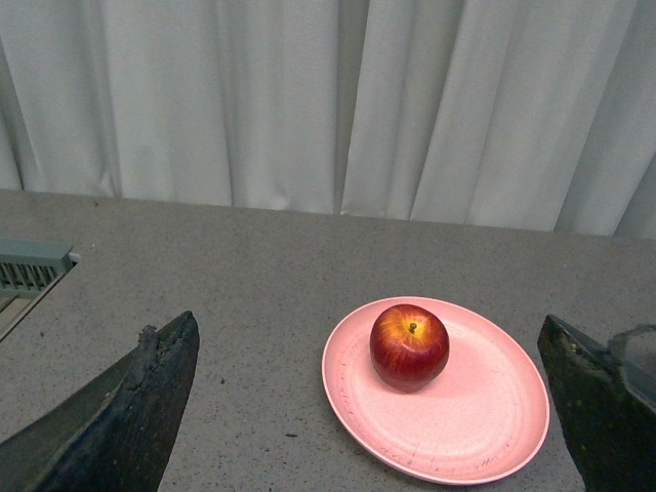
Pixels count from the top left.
(1) Where do I need to move, side to side and up and down, to be pointing at the plate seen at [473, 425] (centimeters)?
Solution: Right 13.1 cm; down 27.5 cm
(2) If you want to line up with the apple, is it a left or a right move?
Solution: Right
(3) How far should the end effector advance along its axis to be level with the plate (centimeters)?
Solution: 17.8 cm
(4) Along the gripper's pointing direction, how far is the fingertip plane from the apple (centimeters)?
Solution: 21.7 cm
